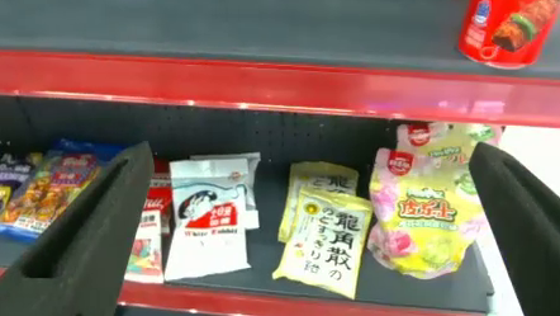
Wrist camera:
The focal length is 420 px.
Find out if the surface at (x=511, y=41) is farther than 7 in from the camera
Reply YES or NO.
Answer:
YES
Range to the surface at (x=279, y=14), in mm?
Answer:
The depth is 421 mm.
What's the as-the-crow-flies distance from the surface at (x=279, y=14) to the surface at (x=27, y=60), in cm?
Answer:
That's roughly 23.4 cm.
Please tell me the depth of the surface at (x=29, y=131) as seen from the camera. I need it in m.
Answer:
0.873 m or so.
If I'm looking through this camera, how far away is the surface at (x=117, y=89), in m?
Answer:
0.369 m from the camera.
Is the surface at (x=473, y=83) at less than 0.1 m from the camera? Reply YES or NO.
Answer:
NO
